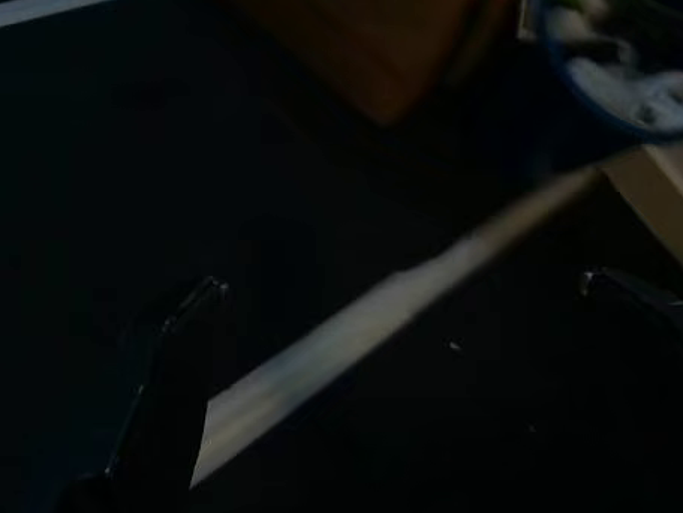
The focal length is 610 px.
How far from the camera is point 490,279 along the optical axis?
33.59 inches

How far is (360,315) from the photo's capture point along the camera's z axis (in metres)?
0.79

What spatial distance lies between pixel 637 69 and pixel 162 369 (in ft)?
2.50

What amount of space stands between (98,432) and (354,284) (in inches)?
28.95

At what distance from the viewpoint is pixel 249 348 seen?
746mm

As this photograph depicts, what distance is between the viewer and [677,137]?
646 mm

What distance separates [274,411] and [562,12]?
1.915 feet

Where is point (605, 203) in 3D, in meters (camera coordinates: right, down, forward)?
(0.421, -0.086, 0.943)

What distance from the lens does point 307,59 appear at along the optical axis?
0.84 m

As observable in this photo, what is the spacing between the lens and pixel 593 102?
65.6cm

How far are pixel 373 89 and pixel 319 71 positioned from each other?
0.09 m

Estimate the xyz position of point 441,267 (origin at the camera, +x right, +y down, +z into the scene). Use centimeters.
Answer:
(13.9, 1.3, 84.1)

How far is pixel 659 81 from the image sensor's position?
0.69 meters

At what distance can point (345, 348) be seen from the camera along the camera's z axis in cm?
77.5

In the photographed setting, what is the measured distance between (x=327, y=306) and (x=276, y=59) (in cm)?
38.5

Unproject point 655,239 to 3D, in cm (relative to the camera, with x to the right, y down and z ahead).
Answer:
(49.9, -2.8, 94.1)

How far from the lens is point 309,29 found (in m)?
0.79

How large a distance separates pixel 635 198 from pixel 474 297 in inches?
14.57
